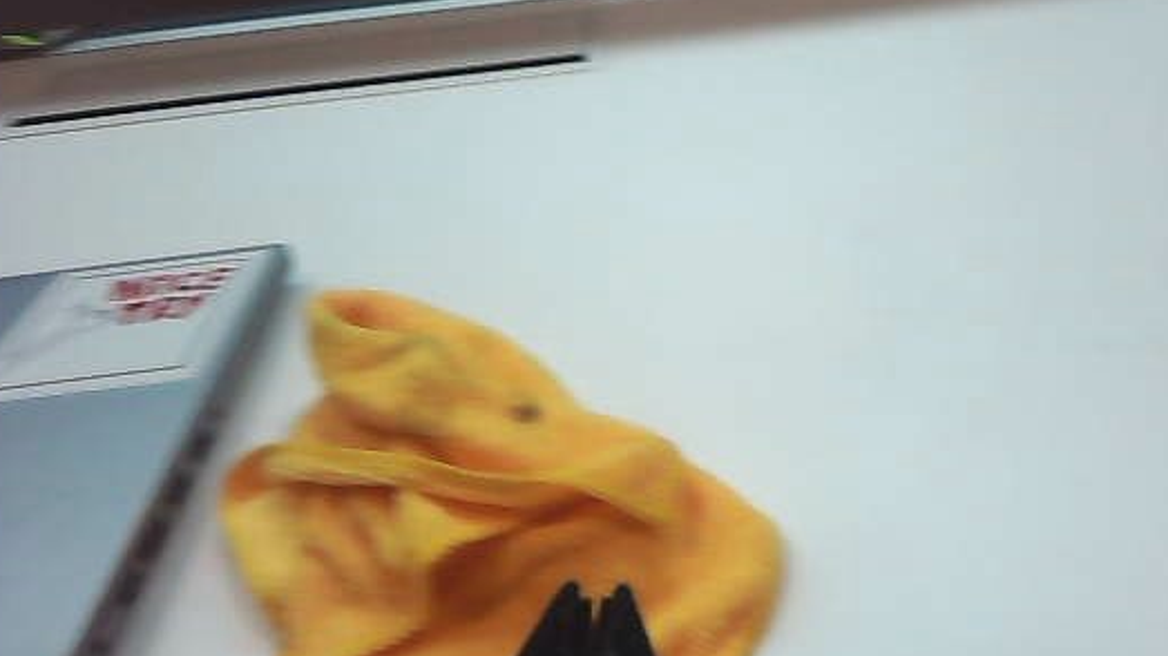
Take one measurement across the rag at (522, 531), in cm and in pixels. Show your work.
True size ≈ 16.7 cm
Edges: (224, 531), (778, 531)
Size in pixels = 778 - 224 = 554 px
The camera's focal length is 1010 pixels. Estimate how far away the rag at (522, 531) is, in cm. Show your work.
Distance = focal length × true size / size in pixels = 1010 × 16.7 / 554 = 30.4 cm
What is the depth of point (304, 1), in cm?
73.4
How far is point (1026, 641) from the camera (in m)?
0.266
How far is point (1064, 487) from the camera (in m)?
0.310
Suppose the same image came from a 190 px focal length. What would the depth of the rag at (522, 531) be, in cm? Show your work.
Distance = focal length × true size / size in pixels = 190 × 16.7 / 554 = 5.7 cm
